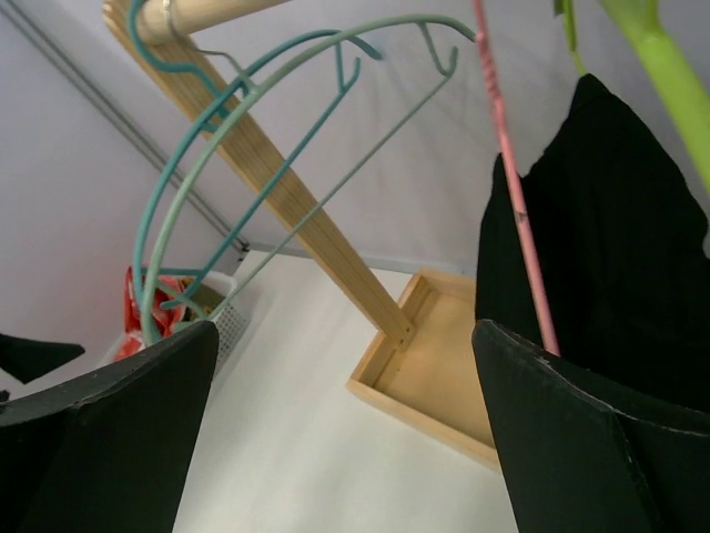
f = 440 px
- Please estimate how far the point at (404, 275) lies from the point at (32, 328).
[A] 36.5 centimetres
[B] 71.5 centimetres
- [B]
- Quick one: depth of the point at (32, 328)?
[A] 82.0 centimetres
[B] 11.0 centimetres
[C] 42.0 centimetres
[D] 21.5 centimetres
- [A]
- Estimate how far from the lens the point at (183, 61) is.
[A] 57.4 centimetres
[B] 22.6 centimetres
[C] 36.0 centimetres
- [C]
